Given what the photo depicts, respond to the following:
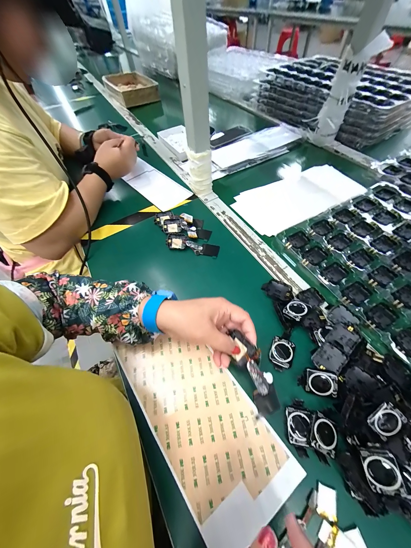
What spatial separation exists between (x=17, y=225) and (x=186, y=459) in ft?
1.495

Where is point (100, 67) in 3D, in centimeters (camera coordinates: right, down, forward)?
(-97.1, -191.2, 180.7)

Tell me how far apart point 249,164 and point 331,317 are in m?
0.474

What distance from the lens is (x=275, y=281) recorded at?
347mm

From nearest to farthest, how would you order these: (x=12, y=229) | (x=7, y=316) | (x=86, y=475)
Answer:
(x=86, y=475), (x=7, y=316), (x=12, y=229)

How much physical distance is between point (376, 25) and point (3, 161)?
799 millimetres

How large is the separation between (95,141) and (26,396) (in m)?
0.665

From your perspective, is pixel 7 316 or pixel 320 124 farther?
pixel 320 124

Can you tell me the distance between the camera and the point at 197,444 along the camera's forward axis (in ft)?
0.803

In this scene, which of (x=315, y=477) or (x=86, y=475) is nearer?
(x=86, y=475)

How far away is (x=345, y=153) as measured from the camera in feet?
1.879

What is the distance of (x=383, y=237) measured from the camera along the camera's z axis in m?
0.387

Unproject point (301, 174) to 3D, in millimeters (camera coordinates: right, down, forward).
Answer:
(279, -287, 566)

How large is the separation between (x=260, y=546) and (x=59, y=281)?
338 millimetres

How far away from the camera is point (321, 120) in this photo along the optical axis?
564 millimetres

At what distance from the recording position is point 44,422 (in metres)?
0.151

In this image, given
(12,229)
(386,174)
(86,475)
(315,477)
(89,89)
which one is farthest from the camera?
(89,89)

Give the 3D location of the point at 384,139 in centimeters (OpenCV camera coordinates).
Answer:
(54.6, -40.9, 59.6)

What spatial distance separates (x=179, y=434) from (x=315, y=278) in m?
0.323

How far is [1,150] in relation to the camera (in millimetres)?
322

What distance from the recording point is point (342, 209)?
1.425 ft

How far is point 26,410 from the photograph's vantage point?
5.84 inches

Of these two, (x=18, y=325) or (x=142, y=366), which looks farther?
(x=142, y=366)
